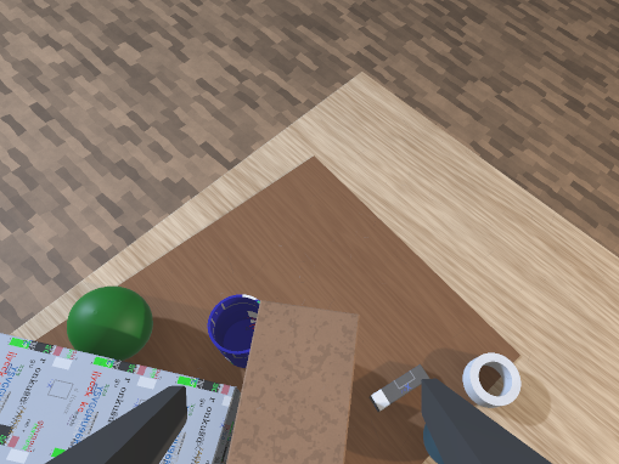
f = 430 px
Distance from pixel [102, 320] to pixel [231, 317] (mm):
104 mm
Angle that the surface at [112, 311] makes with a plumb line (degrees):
68 degrees
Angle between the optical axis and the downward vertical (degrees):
29 degrees
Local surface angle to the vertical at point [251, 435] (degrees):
90 degrees
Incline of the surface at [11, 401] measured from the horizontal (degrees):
0 degrees
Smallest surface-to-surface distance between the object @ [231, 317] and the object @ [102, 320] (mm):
57 mm
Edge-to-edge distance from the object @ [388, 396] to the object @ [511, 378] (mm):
36 mm
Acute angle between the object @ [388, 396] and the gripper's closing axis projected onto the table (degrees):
30 degrees
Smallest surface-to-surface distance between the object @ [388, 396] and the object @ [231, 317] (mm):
101 mm
